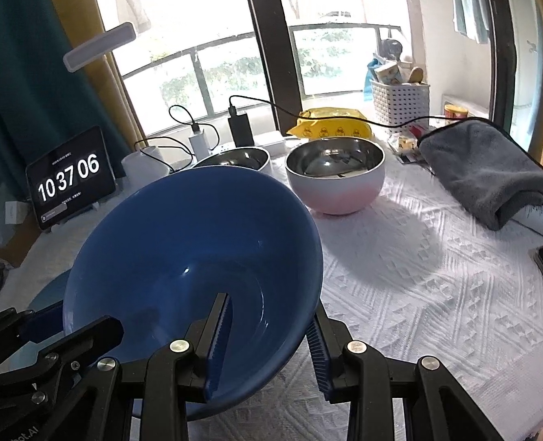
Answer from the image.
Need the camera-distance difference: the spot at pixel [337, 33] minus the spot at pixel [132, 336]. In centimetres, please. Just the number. 141.2
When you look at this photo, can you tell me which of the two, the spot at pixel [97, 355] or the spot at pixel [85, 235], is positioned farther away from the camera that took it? spot at pixel [85, 235]
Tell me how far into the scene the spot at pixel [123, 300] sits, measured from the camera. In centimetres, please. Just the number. 15.6
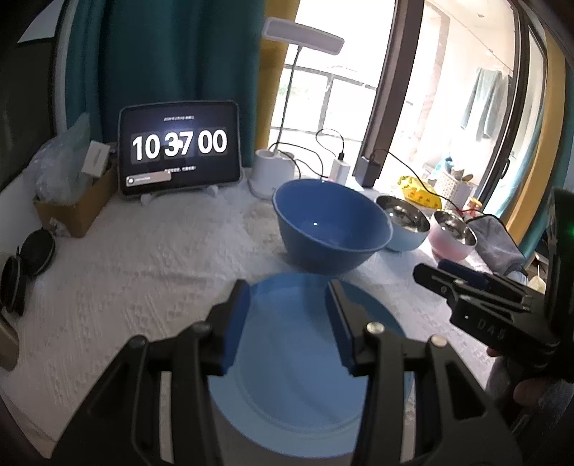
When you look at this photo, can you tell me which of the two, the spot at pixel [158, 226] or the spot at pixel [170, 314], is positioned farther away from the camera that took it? spot at pixel [158, 226]
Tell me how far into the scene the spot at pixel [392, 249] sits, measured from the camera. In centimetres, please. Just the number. 34.7
